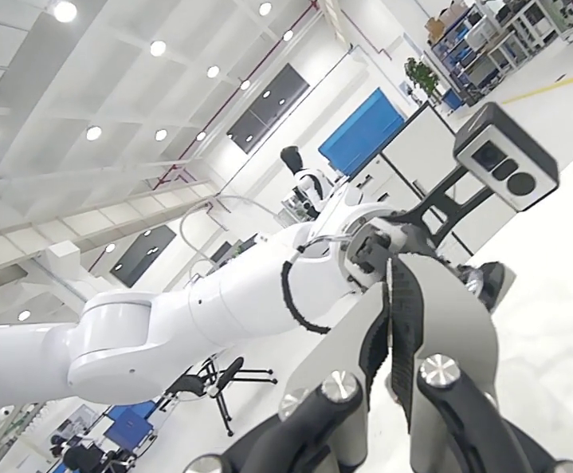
The picture puts pixel (1, 99) at a depth of 4.06 m.
The range from the camera to pixel (421, 19) is 4.88 m.
Pixel (340, 107) has a depth from the camera of 6.20 m.
The distance between the camera and pixel (256, 170) comes out to 6.51 m.
Pixel (387, 121) lies at roughly 2.21 m from the camera.
